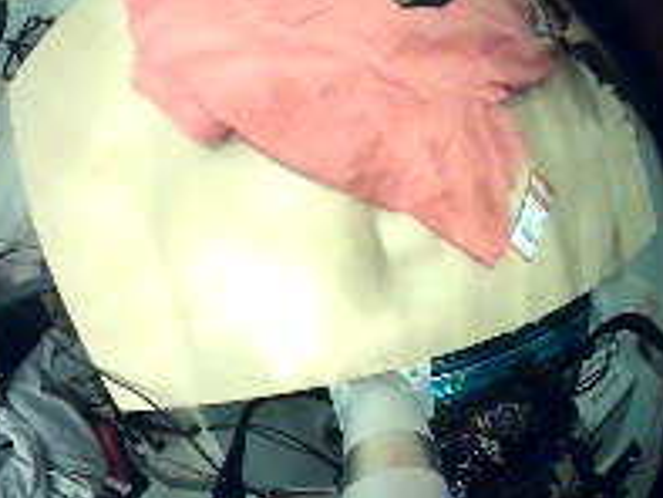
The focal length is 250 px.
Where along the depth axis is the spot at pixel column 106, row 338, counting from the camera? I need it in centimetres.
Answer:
25.9 centimetres.
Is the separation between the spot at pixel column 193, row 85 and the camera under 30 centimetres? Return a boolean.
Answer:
True
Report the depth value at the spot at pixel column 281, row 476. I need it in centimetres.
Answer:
49.1 centimetres.
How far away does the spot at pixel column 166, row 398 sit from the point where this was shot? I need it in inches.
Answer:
10.6 inches.
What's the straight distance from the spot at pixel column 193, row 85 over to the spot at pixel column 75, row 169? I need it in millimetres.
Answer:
240 millimetres.
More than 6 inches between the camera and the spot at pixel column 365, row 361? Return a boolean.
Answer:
True
